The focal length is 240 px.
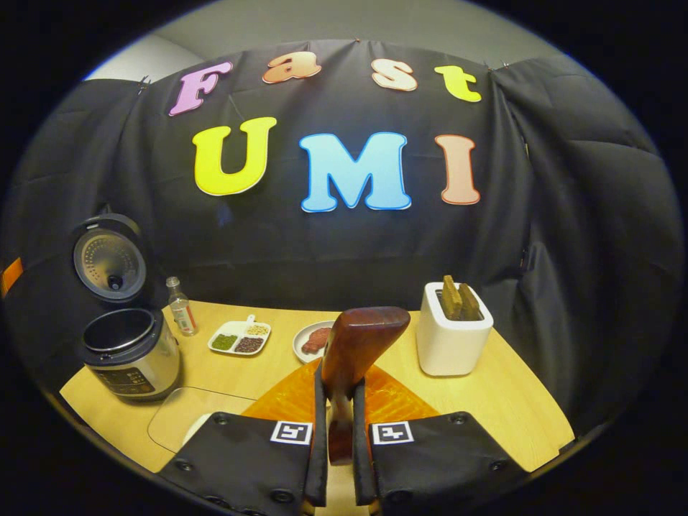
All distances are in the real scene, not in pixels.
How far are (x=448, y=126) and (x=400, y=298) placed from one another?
2.674ft

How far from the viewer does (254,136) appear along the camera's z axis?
0.66m

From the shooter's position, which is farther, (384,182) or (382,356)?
(384,182)

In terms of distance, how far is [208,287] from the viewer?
2.585ft

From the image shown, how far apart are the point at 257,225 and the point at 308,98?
58.1cm

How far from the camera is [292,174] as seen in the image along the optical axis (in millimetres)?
720

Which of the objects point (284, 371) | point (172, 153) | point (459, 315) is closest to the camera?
point (459, 315)

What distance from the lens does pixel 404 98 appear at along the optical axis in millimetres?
671

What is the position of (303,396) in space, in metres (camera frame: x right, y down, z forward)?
(-0.019, 0.075, 0.090)

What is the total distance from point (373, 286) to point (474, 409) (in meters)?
0.60

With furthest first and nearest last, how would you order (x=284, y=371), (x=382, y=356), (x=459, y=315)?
(x=382, y=356) → (x=284, y=371) → (x=459, y=315)

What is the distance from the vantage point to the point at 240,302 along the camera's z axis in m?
0.82

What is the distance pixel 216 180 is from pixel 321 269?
0.53 metres

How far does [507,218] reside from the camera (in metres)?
0.75

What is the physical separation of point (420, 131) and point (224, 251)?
888 mm

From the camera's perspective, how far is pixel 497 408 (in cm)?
26.8

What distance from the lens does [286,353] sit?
50.7cm

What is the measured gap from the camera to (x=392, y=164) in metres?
0.73

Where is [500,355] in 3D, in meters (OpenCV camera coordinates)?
(0.386, 0.269, 0.420)

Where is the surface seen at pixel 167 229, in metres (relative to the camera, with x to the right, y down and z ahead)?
(-0.691, -0.131, 0.702)

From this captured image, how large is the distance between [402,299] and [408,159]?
596 mm

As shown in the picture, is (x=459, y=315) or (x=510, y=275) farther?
(x=510, y=275)

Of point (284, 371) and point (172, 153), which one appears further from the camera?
point (172, 153)
